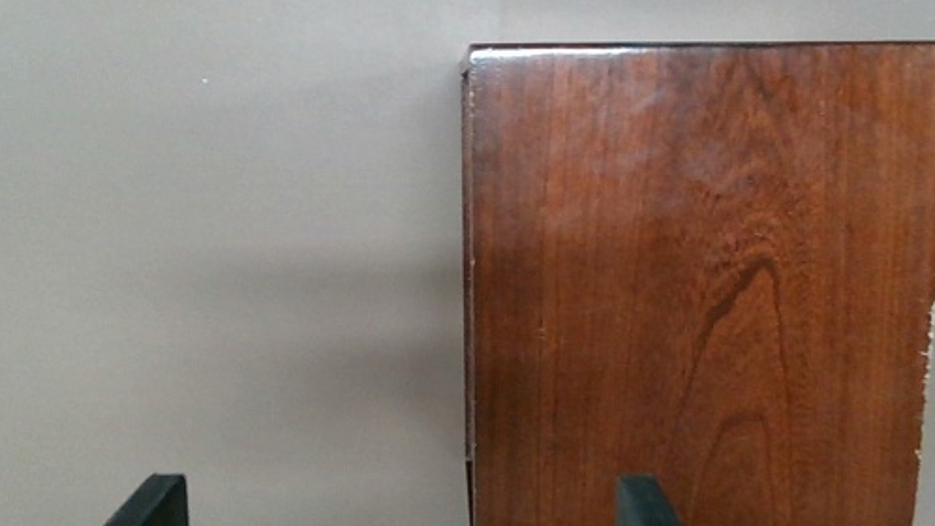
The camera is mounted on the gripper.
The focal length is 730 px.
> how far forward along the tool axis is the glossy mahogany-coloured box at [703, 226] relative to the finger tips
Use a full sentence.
Ignoring sideways offset, the glossy mahogany-coloured box at [703, 226] is ahead of the fingertips along the tool axis by 22.7 cm.
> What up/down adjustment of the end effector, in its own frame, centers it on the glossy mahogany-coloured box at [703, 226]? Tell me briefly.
It's 4.1 cm up in the gripper's frame.
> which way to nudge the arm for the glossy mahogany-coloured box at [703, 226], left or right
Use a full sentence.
The glossy mahogany-coloured box at [703, 226] is positioned to the gripper's right.
